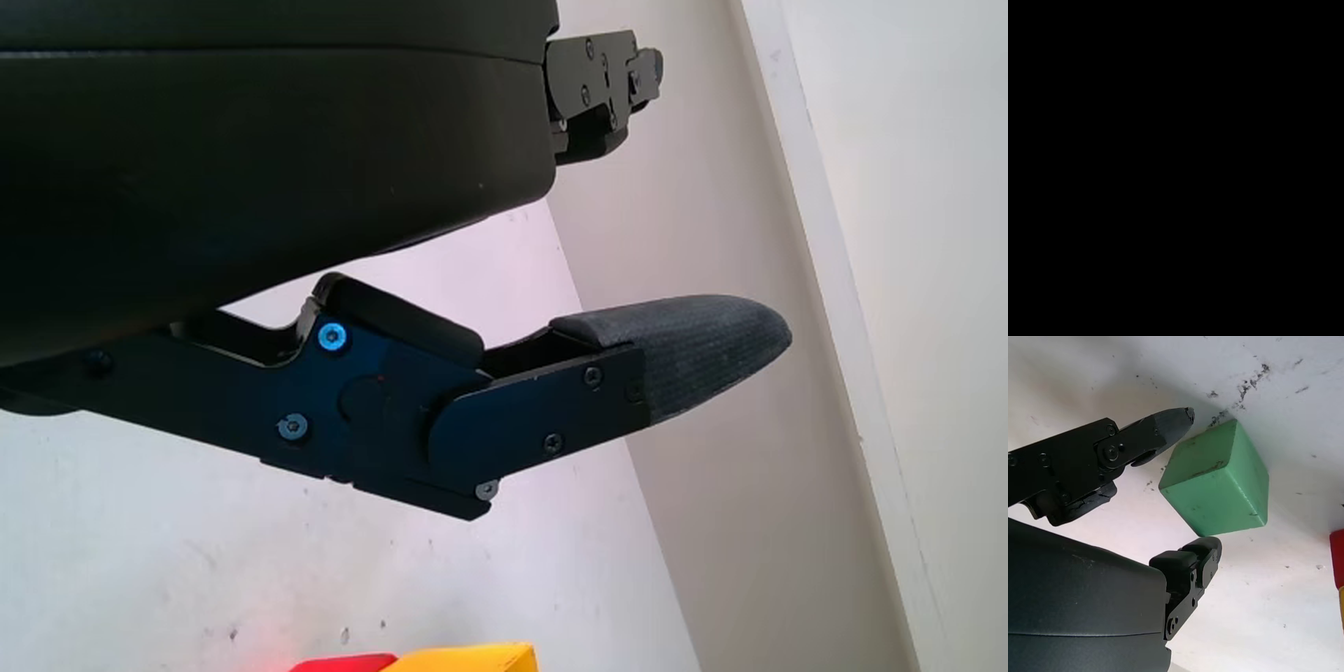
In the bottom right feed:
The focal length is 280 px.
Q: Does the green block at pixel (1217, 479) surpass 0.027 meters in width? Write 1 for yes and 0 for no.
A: 1
